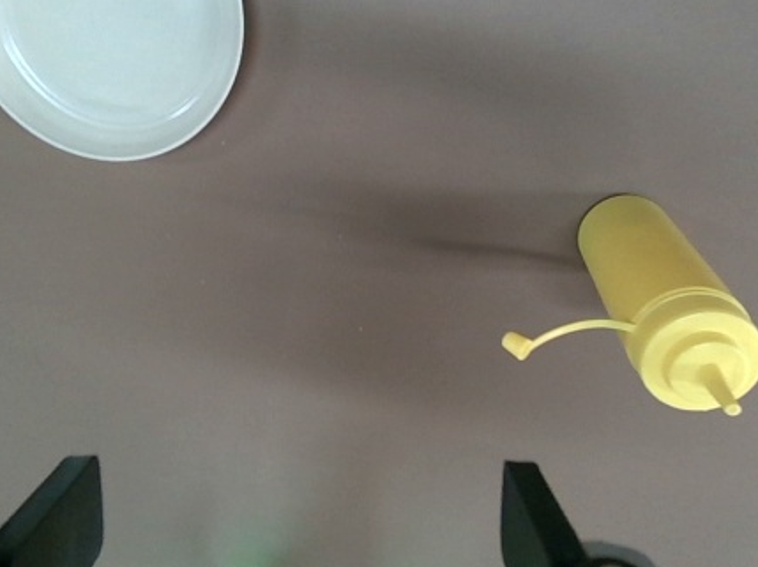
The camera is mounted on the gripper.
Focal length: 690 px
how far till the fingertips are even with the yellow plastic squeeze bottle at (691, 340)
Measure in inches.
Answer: 7
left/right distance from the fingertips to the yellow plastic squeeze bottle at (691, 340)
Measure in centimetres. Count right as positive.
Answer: 18
